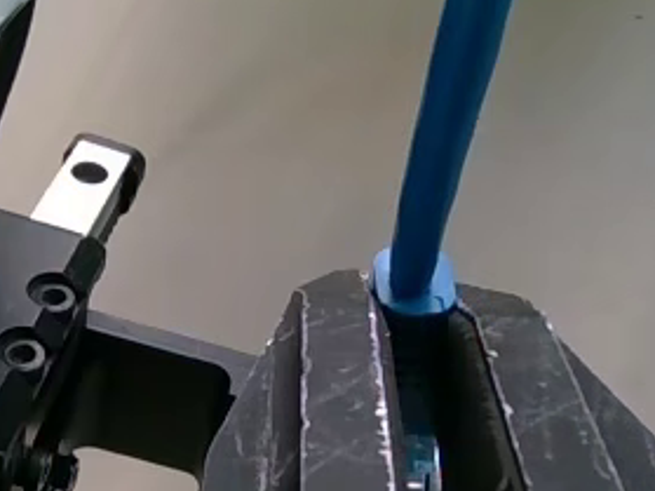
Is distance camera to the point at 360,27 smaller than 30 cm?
Yes.
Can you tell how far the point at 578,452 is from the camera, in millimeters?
Roughly 67 mm.
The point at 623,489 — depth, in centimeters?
Roughly 6.4 cm.
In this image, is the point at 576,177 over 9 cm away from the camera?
Yes.
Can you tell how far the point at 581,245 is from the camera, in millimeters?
Roughly 155 mm.
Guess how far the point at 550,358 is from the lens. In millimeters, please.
Roughly 78 mm.
